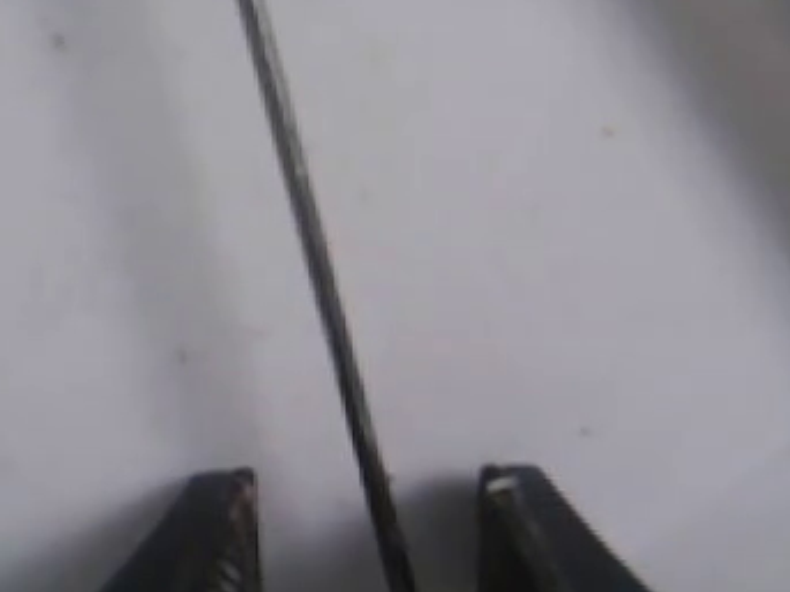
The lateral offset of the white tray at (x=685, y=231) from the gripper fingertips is 3.2 cm to the right.
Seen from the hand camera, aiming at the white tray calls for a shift up.
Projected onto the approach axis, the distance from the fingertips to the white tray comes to 0.7 cm.
